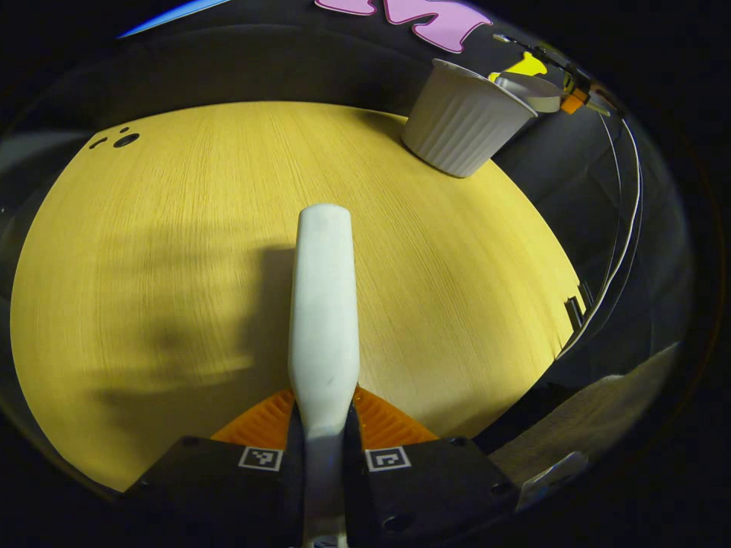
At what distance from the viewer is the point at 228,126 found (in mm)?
264

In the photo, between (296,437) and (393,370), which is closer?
(296,437)

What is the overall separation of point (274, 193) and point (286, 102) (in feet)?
1.056

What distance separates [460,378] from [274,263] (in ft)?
0.731

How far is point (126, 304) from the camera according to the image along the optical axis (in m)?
0.126

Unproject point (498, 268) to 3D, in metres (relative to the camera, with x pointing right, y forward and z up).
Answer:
(0.199, 0.325, 0.010)

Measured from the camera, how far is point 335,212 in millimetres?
140

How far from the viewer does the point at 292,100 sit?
1.189ft

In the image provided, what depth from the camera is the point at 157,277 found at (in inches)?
5.85

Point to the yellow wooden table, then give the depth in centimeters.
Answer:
[137,250], 14.8 centimeters

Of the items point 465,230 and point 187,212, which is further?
point 465,230

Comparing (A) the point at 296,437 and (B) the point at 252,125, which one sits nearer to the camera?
(A) the point at 296,437

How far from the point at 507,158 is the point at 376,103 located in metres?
0.405

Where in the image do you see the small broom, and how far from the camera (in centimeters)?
(323, 305), 11.3 centimeters

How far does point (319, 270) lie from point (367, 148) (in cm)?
32.0

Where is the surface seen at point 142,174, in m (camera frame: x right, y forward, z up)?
(-0.260, 0.177, 0.144)

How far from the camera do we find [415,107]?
12.97 inches

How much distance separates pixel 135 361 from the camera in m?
0.112

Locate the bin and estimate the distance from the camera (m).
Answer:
[465, 120], 0.283 m

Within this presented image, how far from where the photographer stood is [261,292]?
0.599ft

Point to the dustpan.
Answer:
[530, 88]
